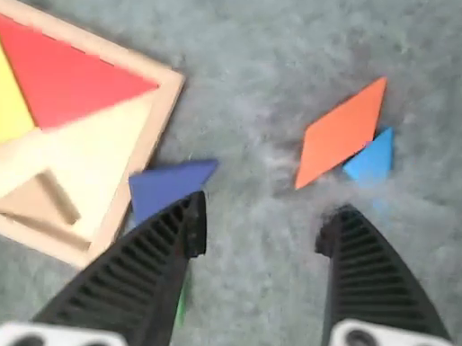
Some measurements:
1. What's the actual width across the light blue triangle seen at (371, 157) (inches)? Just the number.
0.8
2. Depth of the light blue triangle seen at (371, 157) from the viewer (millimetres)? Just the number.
223
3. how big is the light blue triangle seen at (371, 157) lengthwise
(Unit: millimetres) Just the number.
29
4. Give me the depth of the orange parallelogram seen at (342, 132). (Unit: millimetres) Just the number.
219
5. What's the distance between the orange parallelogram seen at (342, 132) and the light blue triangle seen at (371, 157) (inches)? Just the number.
0.9
